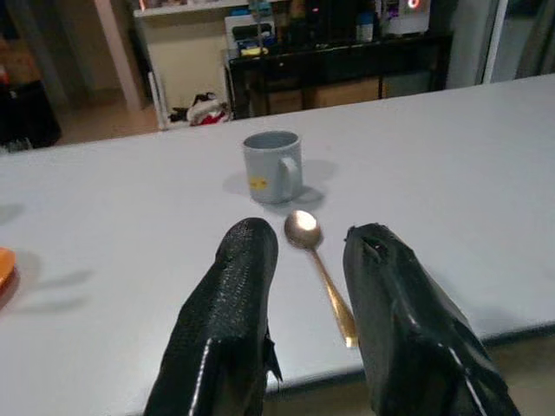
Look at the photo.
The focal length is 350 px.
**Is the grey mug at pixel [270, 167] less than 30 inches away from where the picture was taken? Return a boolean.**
True

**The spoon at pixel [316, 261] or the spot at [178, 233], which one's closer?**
The spoon at pixel [316, 261] is nearer.

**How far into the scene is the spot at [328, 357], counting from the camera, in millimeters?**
270 millimeters from the camera.

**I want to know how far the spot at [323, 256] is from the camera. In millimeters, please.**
Somewhere near 373 millimeters.

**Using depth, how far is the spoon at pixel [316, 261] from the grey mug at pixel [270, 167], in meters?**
Around 0.138 meters, point to point.

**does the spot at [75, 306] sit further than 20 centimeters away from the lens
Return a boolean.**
True

